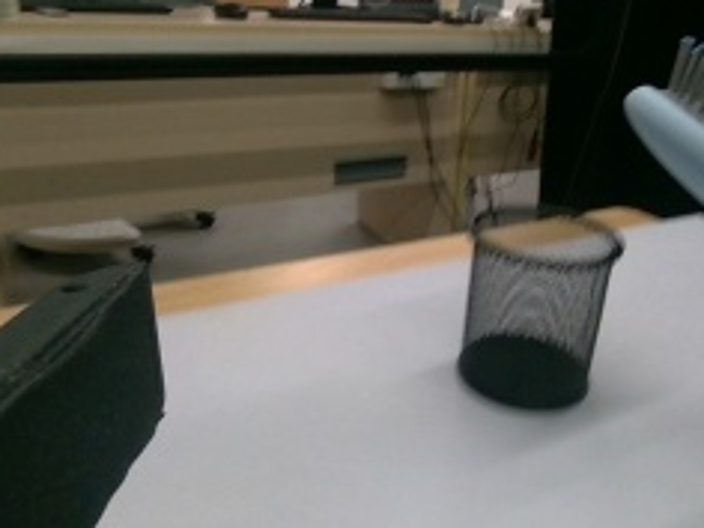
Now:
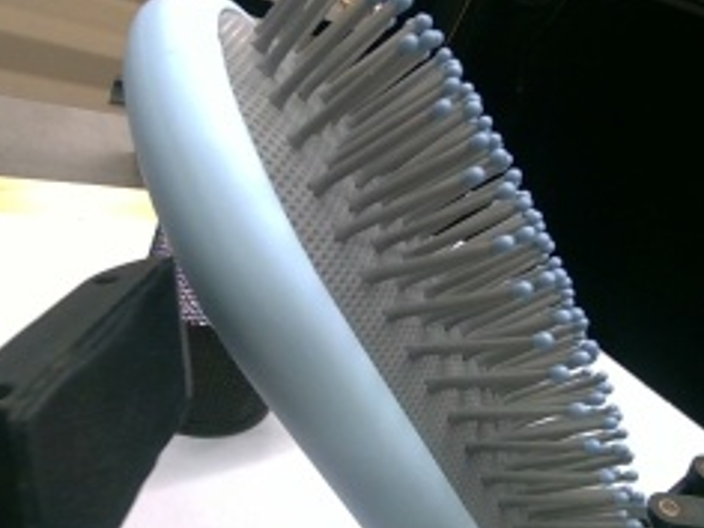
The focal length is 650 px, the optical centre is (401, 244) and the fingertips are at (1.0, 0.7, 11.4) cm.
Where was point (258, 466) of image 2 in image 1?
[614, 422]
